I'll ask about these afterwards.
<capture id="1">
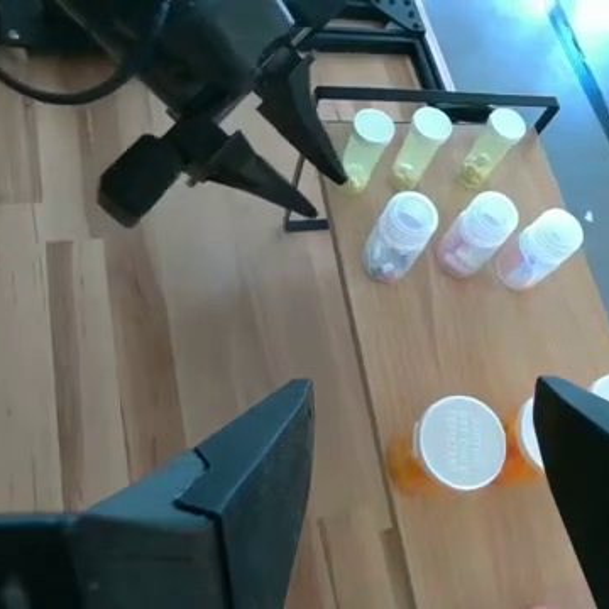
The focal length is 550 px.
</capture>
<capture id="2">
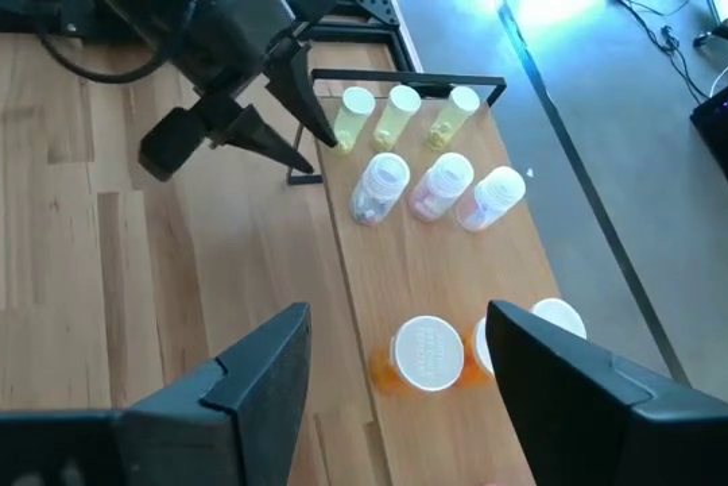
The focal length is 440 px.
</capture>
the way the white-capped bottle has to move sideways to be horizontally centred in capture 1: left.
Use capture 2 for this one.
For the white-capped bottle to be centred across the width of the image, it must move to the left.
